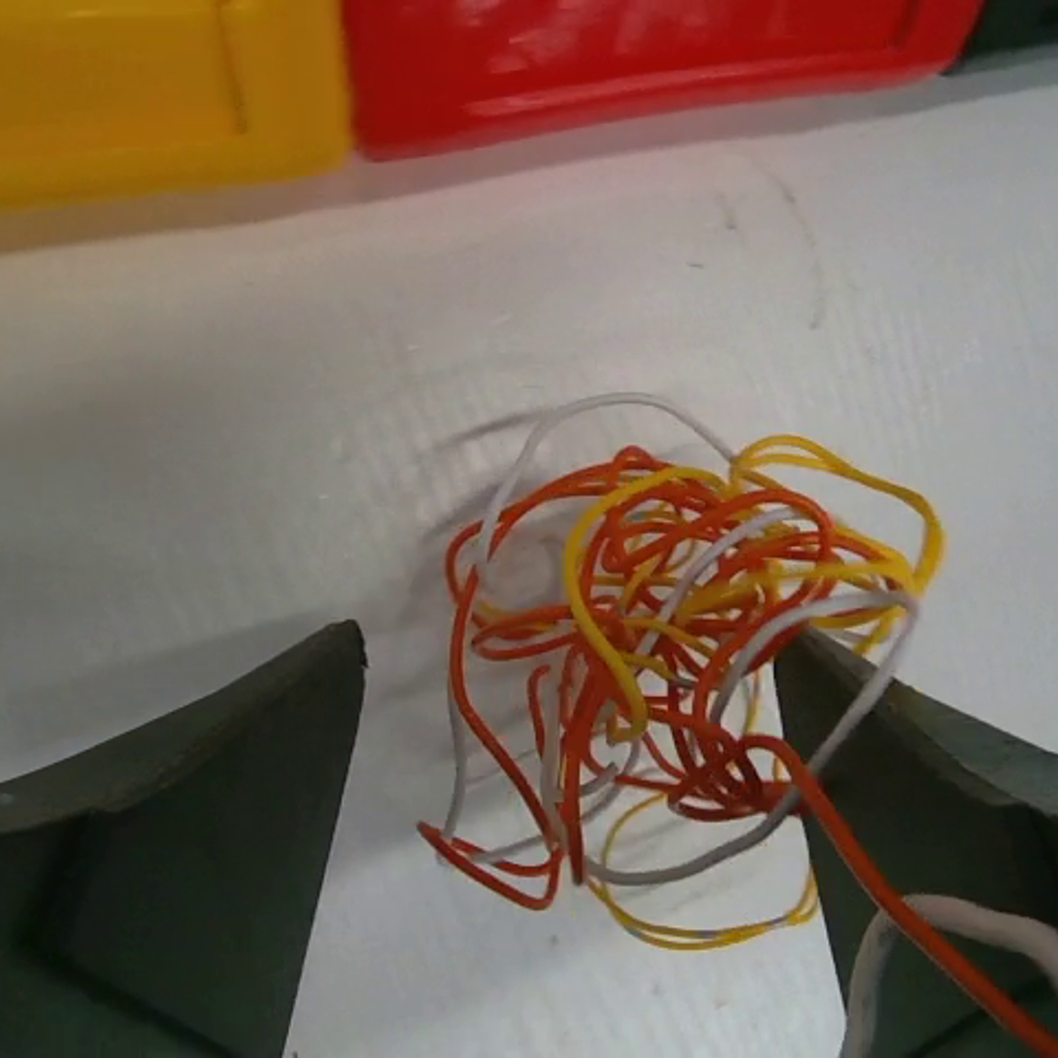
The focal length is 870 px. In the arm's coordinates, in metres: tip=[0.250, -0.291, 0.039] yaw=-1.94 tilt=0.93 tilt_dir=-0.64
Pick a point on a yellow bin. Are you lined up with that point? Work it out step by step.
Yellow bin: at (1, 100)
Going straight down, the gripper lands at: (567, 642)
Gap right in the image ≈ -0.081 m
Gap up in the image ≈ 0.075 m
Image right, in the arm's axes = (cos(yaw), sin(yaw)) = (cos(-1.94), sin(-1.94)) = (-0.361, -0.933)
Image up, in the arm's axes = (-sin(yaw), cos(yaw)) = (0.933, -0.361)
Move = gap right * image right + gap up * image up = -0.081 * (-0.361, -0.933) + 0.075 * (0.933, -0.361) = (0.099, 0.048) m
New position = tip + move = (0.250, -0.291) + (0.099, 0.048) = (0.349, -0.243) m
Distance to move = sqrt(0.099^2 + 0.048^2) = 0.110 m
Lined up (within 0.02 m)? 0.110 >= 0.02, so no
